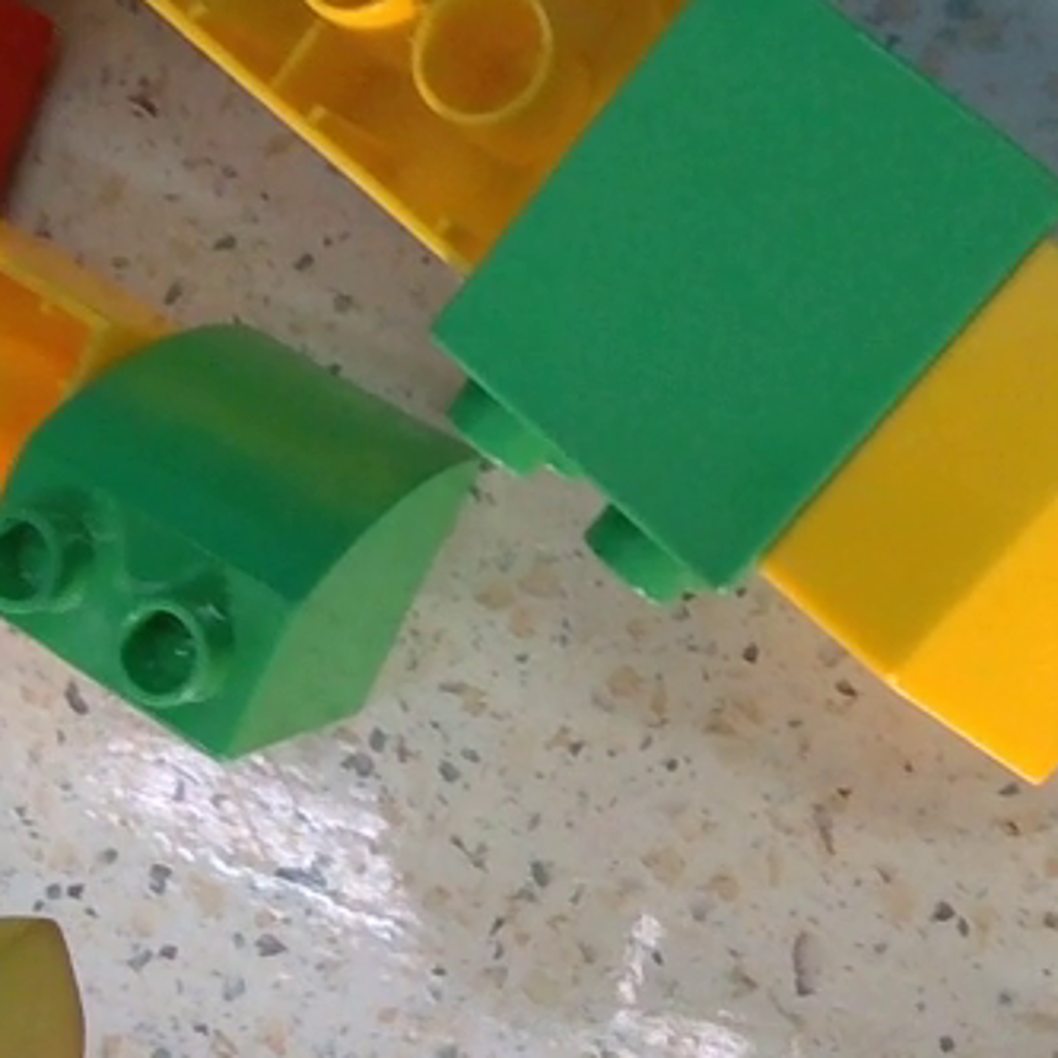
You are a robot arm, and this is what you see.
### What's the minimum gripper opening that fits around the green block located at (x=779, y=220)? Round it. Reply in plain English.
The green block located at (x=779, y=220) is approximately 4 centimeters in width.

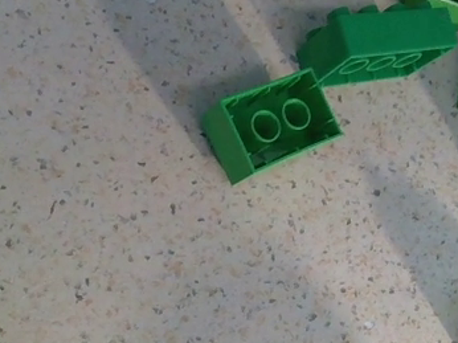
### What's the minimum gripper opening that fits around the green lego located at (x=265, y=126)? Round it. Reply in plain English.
The green lego located at (x=265, y=126) is approximately 3 centimeters in width.

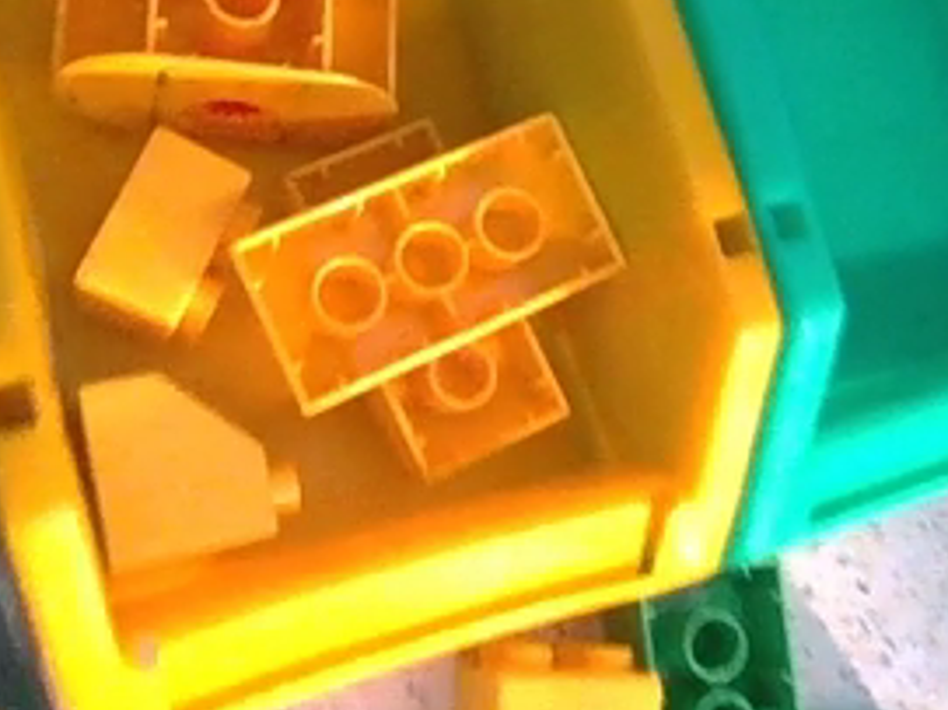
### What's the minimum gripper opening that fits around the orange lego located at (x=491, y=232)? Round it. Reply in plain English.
The orange lego located at (x=491, y=232) is approximately 3 centimeters in width.

